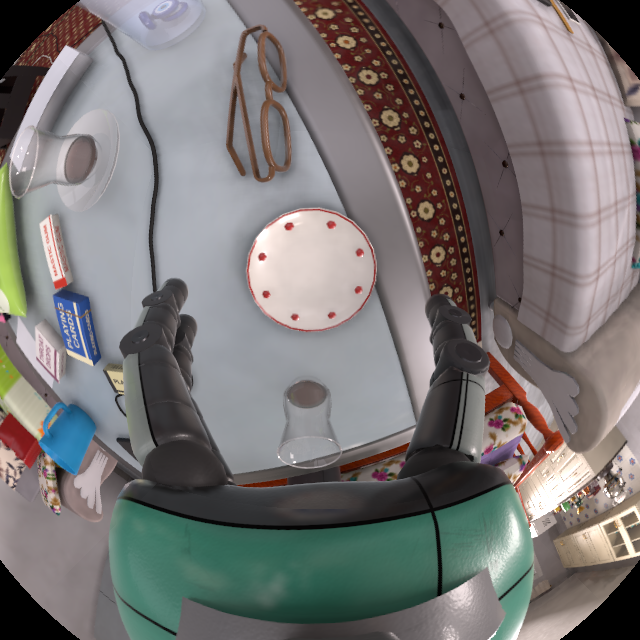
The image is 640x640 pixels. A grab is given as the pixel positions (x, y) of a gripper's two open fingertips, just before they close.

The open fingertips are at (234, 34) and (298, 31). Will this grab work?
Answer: No

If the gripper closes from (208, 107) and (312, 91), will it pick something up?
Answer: Yes

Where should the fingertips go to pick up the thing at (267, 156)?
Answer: [[220, 109], [300, 101]]

